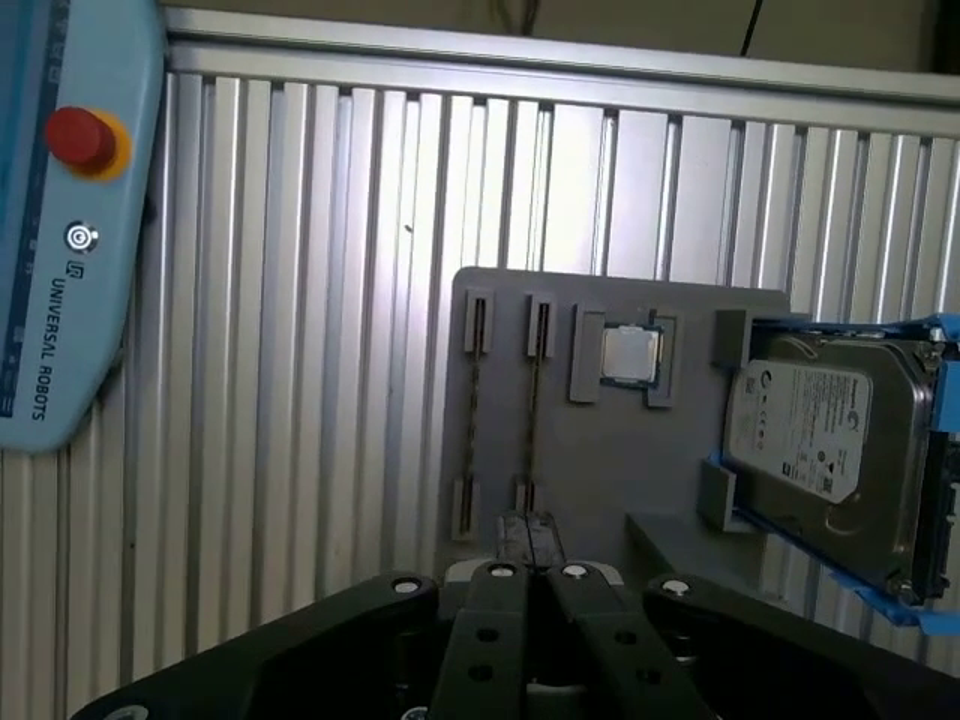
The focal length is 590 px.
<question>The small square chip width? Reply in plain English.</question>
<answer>The real-world width of the small square chip is close to 3.3 cm.</answer>
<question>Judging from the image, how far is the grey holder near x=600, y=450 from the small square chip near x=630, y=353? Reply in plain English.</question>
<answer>Measured point to point, the grey holder and the small square chip are 6.2 cm apart.</answer>
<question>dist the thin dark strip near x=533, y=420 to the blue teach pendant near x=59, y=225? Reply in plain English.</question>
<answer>The 3D distance between the thin dark strip and the blue teach pendant comes to 28.3 cm.</answer>
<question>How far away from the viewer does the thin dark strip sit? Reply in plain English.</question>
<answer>Seen from the camera, the thin dark strip lies at a depth of 35.5 cm.</answer>
